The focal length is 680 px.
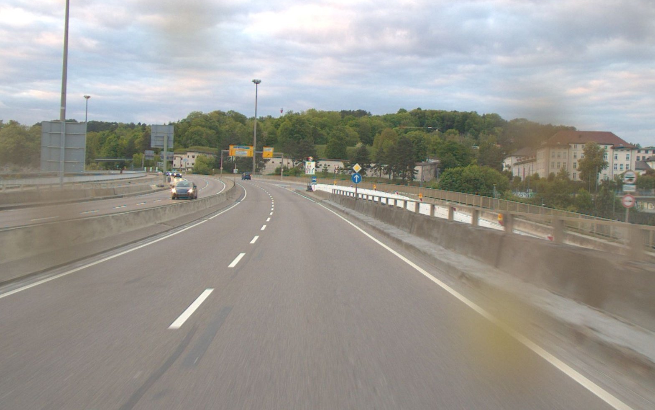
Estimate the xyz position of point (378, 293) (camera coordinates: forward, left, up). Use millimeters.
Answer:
(10021, -757, -1243)

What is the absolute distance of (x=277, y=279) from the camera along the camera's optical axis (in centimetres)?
1159

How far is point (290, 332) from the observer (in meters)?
7.21

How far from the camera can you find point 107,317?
26.3 feet

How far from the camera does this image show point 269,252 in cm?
1623

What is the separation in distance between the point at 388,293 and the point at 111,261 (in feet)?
22.2

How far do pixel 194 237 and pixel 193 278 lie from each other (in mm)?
9696

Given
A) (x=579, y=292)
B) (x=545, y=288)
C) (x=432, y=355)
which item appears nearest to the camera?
(x=432, y=355)

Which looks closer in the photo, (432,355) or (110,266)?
(432,355)

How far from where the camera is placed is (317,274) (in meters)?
12.2

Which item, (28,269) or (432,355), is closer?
(432,355)

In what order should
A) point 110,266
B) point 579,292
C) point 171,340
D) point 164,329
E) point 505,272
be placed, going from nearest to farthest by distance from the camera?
point 171,340, point 164,329, point 579,292, point 505,272, point 110,266

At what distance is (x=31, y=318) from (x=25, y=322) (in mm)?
124

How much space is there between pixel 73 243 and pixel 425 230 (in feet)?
31.0

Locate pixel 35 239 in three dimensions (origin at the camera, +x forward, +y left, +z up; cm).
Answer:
(1371, 592, -67)

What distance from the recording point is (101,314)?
8246mm

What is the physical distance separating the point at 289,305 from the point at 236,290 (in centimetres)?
149

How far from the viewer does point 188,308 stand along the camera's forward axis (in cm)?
864

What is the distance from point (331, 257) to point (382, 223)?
10536 mm

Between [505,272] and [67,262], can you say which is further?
[67,262]

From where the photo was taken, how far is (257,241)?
1959 cm

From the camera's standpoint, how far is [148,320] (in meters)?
7.92

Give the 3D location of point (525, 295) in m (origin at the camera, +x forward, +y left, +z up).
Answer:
(8.80, -2.58, -1.12)
